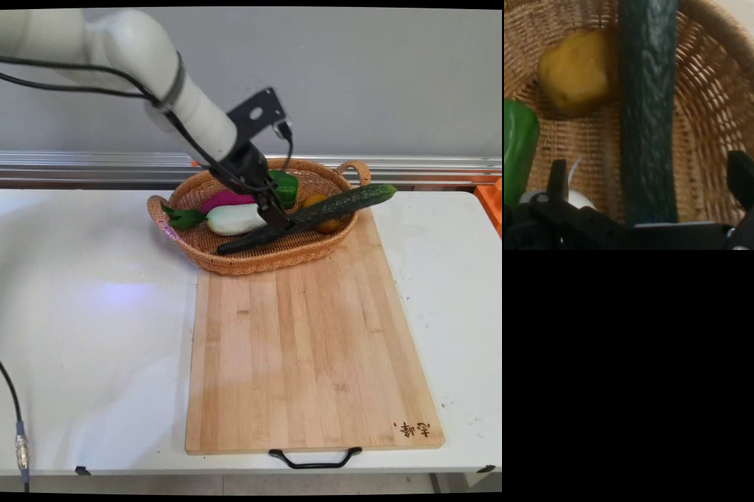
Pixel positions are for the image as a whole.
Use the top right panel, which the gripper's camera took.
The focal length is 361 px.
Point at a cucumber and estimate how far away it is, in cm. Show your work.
Location: (648, 94)
Edges: (622, 93), (674, 93)
Apparent size = 674 - 622 = 52 px
True size: about 3.0 cm
Depth = focal length * true size / apparent size = 361 * 3.0 / 52 = 20.8 cm
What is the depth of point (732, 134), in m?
0.252
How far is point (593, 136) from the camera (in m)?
0.289
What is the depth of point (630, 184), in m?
0.217
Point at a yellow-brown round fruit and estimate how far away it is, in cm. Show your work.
Location: (576, 74)
Edges: (574, 32), (585, 114)
Apparent size = sqrt((585 - 574)^2 + (114 - 32)^2) = 83 px
True size: about 6.4 cm
Depth = focal length * true size / apparent size = 361 * 6.4 / 83 = 27.8 cm
